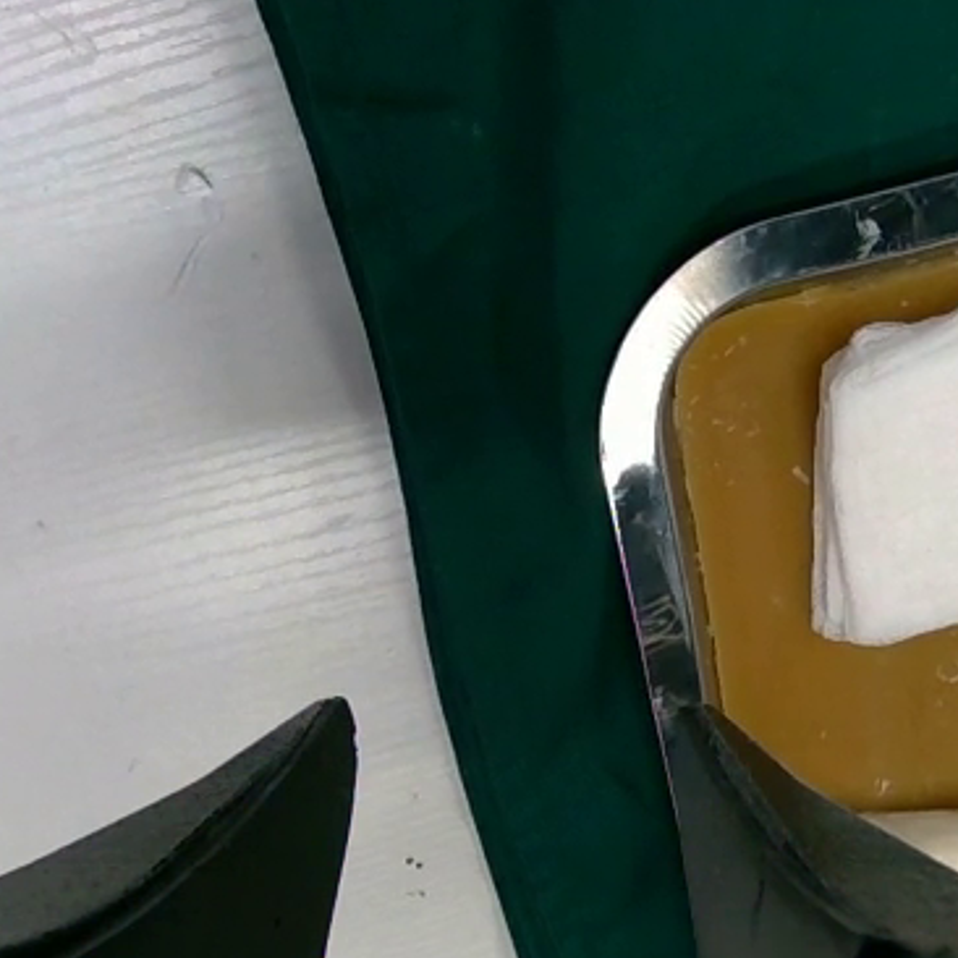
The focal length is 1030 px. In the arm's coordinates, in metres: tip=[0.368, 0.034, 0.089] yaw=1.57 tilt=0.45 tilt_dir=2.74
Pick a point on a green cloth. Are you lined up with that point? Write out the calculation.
Green cloth: at (532, 134)
Going straight down, the gripper lands at: (470, 538)
Error right in the image ≈ 0.013 m
Error up in the image ≈ 0.075 m
Image right, in the arm's axes = (cos(yaw), sin(yaw)) = (cos(1.57), sin(1.57)) = (0.001, 1.000)
Image up, in the arm's axes = (-sin(yaw), cos(yaw)) = (-1.000, 0.001)
Move = error right × image right + error up × image up = 0.013 × (0.001, 1.000) + 0.075 × (-1.000, 0.001) = (-0.075, 0.013) m
Goal = tip + move = (0.368, 0.034) + (-0.075, 0.013) = (0.293, 0.047) m
Length of the move = √((-0.075)² + 0.013²) = 0.076 m
Lined up (within 0.02 m)? 0.076 ≥ 0.02, so no
